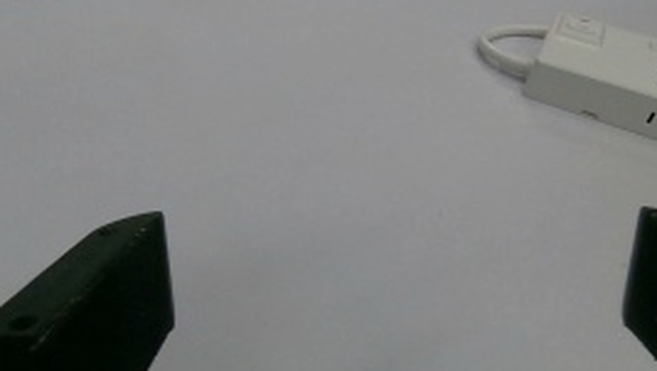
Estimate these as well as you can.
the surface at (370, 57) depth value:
33.9 centimetres
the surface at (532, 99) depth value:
31.9 centimetres
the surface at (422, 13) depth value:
40.2 centimetres
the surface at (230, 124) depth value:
26.9 centimetres
